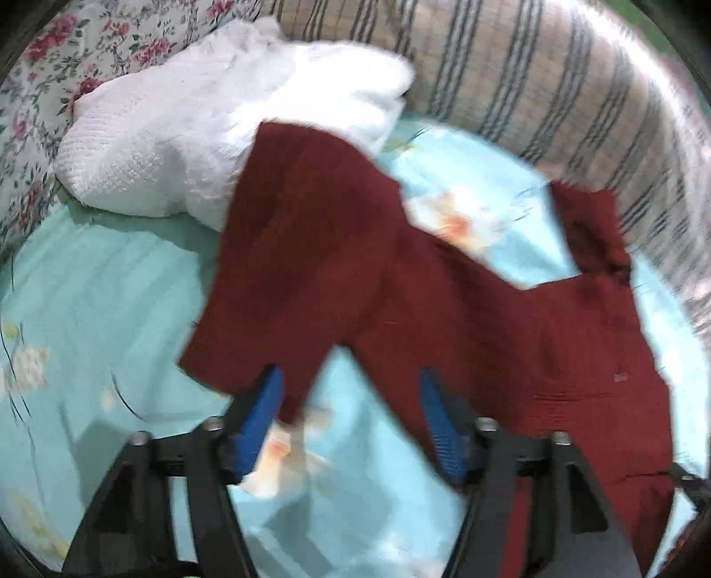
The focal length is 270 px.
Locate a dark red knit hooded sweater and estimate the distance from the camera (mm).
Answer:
(511, 329), 172 mm

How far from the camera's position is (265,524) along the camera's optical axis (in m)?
0.102

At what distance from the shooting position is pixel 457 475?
0.213 feet

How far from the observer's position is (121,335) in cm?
13.6

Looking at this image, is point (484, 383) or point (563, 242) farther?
point (563, 242)

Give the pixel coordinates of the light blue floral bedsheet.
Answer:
(102, 311)

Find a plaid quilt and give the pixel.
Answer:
(556, 89)

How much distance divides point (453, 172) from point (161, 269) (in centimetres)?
31.6

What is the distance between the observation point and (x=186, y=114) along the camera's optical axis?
0.147m

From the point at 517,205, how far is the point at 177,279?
0.376m

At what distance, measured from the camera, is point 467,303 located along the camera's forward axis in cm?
18.2

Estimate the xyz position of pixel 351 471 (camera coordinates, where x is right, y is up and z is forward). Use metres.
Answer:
(0.001, -0.092, 0.125)

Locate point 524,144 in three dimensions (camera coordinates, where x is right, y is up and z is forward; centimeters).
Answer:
(26.2, 23.1, 30.0)

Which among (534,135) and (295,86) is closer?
(295,86)

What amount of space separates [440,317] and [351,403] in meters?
0.082

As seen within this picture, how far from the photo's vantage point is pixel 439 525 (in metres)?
0.117

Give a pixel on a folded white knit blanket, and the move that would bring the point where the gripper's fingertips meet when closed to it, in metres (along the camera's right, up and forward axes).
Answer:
[213, 129], offset (-0.093, 0.151, 0.014)

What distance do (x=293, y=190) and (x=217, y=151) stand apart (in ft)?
0.214

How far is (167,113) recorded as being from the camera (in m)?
0.148

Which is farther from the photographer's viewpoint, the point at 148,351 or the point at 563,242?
the point at 563,242

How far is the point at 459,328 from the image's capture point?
0.568ft
